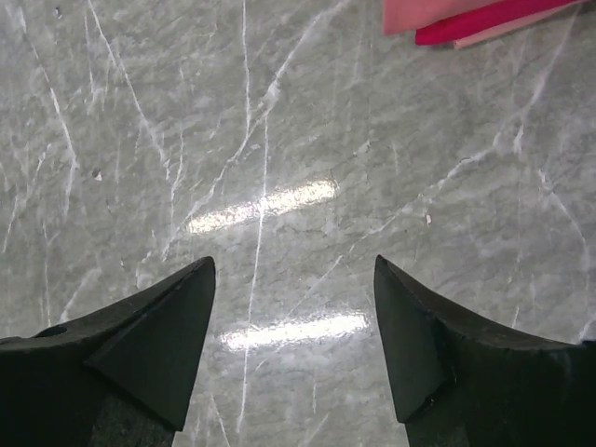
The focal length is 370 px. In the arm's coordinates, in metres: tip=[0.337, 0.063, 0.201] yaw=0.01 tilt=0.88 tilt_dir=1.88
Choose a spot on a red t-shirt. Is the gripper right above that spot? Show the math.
Red t-shirt: pixel (494, 23)
Going straight down, the gripper lands at: (371, 232)
Error right in the picture ≈ 0.092 m
Error up in the picture ≈ 0.157 m
Picture right, in the arm's axes = (cos(yaw), sin(yaw)) = (cos(0.01), sin(0.01)) = (1.000, 0.010)
Picture up, in the arm's axes = (-sin(yaw), cos(yaw)) = (-0.010, 1.000)
Move = error right · picture right + error up · picture up = 0.092 · (1.000, 0.010) + 0.157 · (-0.010, 1.000) = (0.090, 0.158) m
New position = tip + move = (0.337, 0.063) + (0.090, 0.158) = (0.427, 0.221) m
Length of the move = √(0.090² + 0.158²) = 0.182 m
Lined up (within 0.02 m)? 0.182 ≥ 0.02, so no
